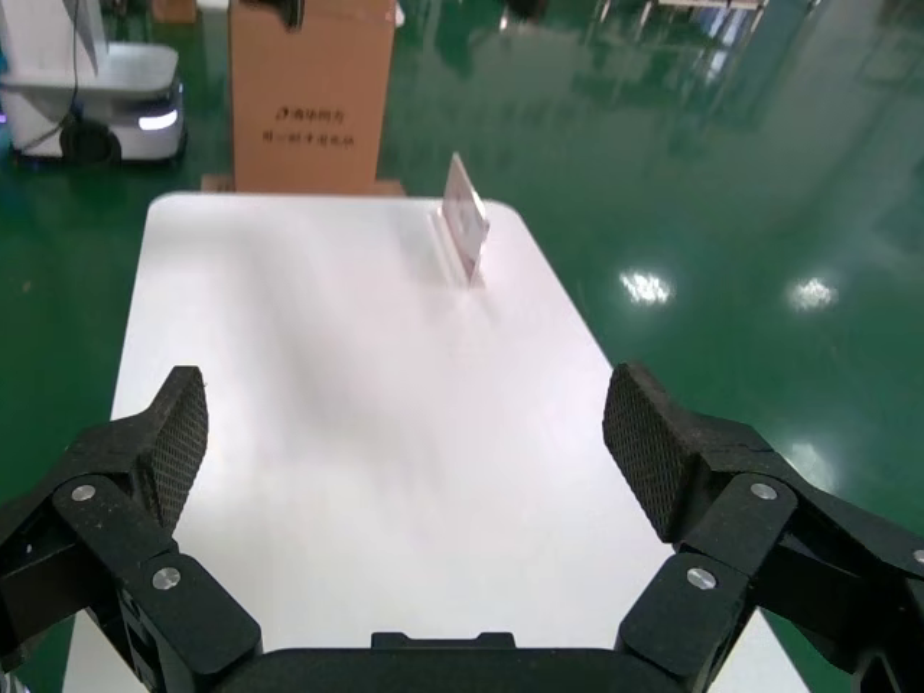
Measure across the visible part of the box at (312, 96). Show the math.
Real span ~ 38.5 cm
Opposite edges: (231, 96), (384, 96)
Apparent span = 384 - 231 = 153 px
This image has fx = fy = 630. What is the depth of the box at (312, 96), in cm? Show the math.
Depth = focal length * real span / apparent span = 630 * 38.5 / 153 = 158.5 cm
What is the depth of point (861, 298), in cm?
225.6
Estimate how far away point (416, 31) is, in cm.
403.9
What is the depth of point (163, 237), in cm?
87.8
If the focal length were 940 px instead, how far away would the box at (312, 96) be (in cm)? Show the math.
Depth = focal length * real span / apparent span = 940 * 38.5 / 153 = 236.5 cm
